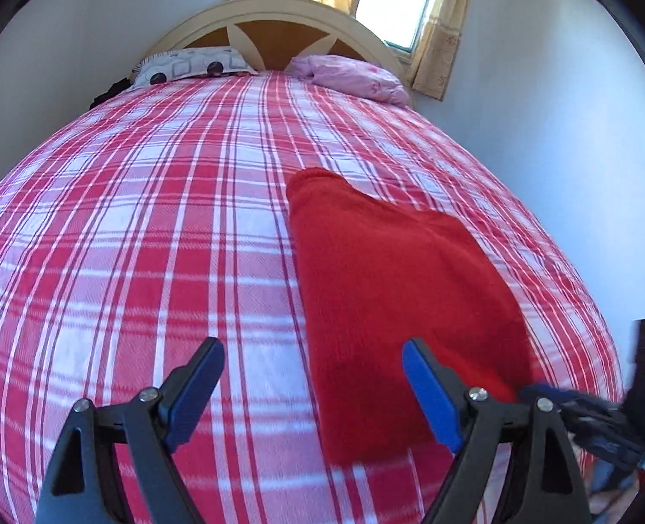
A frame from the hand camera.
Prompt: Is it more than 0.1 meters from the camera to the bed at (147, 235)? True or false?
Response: True.

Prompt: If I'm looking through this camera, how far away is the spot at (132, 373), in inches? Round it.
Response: 5

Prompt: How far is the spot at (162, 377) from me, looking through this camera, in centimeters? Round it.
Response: 14

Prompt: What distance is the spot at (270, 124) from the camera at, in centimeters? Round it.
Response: 51

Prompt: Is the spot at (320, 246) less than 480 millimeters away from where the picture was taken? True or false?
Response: True.

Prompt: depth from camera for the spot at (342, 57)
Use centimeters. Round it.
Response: 110

